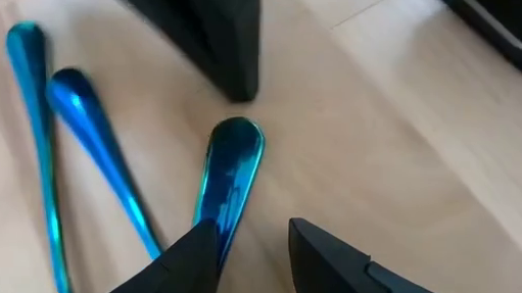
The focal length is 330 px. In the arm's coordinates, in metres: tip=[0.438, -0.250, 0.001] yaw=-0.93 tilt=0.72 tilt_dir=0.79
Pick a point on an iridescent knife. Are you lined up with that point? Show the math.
Iridescent knife: at (25, 40)
Where the gripper would land, going straight down: (259, 236)
Offset right in the image: about -0.104 m
Offset up in the image: about 0.090 m
Image right, in the arm's axes = (cos(yaw), sin(yaw)) = (cos(-0.93), sin(-0.93)) = (0.598, -0.802)
Image up, in the arm's axes = (-sin(yaw), cos(yaw)) = (0.802, 0.598)
Move = offset right * image right + offset up * image up = -0.104 * (0.598, -0.802) + 0.090 * (0.802, 0.598) = (0.010, 0.137) m
Goal = tip + move = (0.438, -0.250) + (0.010, 0.137) = (0.448, -0.113) m
Distance to move = sqrt(0.010^2 + 0.137^2) = 0.137 m
Lined up (within 0.02 m)? 0.137 >= 0.02, so no
